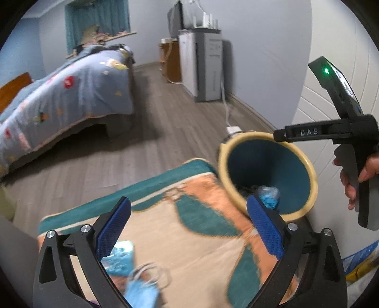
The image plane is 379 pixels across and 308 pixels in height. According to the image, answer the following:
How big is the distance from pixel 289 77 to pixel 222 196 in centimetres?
64.2

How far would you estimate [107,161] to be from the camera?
2.276 ft

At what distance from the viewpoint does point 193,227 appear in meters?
0.24

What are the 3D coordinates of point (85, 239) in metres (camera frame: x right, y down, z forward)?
(-0.055, 0.044, 0.052)

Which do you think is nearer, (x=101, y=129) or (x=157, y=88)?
(x=101, y=129)

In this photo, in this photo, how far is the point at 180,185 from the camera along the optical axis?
0.29m

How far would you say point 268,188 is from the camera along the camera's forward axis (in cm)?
41.4

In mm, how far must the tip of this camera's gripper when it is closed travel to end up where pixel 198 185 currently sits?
163

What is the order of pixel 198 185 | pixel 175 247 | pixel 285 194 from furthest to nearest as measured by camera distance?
pixel 285 194
pixel 198 185
pixel 175 247

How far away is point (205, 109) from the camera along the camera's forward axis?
101.6 centimetres

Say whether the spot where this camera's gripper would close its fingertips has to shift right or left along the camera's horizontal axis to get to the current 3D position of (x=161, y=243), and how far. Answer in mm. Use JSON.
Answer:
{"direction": "left", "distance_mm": 51}

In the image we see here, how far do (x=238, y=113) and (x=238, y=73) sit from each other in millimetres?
302

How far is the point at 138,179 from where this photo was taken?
0.61 m

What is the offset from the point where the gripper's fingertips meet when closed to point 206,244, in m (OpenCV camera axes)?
(0.028, 0.115, 0.082)

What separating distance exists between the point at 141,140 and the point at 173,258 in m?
0.70

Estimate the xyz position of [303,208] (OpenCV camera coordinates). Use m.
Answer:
(0.226, 0.103, 0.211)

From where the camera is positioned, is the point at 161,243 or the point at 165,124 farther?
the point at 165,124

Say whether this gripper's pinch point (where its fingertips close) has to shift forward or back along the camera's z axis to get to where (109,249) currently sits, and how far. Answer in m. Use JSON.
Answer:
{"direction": "back", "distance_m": 0.065}

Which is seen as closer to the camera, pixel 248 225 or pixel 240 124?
pixel 248 225

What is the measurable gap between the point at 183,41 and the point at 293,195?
47.90 inches

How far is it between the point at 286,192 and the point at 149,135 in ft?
2.44

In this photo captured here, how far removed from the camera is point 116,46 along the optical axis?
2.738 ft

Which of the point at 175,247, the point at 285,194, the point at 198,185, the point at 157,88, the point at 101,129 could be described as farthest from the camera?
the point at 157,88

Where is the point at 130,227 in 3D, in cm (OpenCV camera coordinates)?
(-11.3, 13.7, 23.9)

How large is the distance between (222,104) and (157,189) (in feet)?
3.18

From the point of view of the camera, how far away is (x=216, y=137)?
787 mm

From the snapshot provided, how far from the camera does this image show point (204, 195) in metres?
0.28
